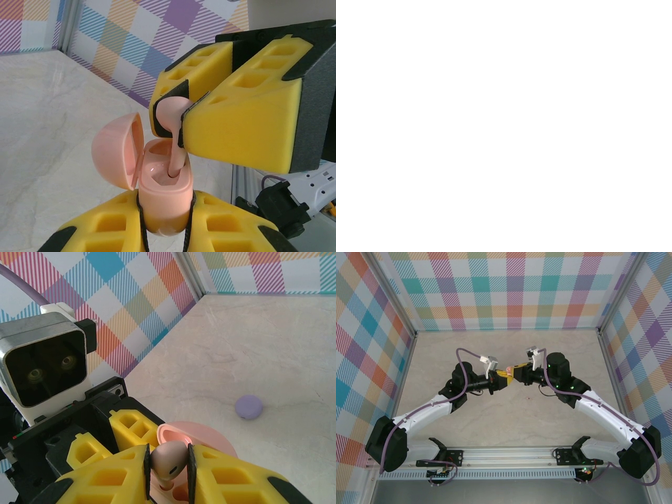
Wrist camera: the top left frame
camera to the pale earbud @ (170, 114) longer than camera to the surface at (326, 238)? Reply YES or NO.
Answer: NO.
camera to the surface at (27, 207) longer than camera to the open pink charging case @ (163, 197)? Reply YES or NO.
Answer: YES.
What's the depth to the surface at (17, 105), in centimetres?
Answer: 43.5 cm.
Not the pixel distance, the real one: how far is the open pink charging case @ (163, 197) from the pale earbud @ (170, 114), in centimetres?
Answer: 3.0 cm.
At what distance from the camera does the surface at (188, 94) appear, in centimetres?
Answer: 9.5 cm.
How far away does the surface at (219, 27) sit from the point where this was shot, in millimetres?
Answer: 596 mm.
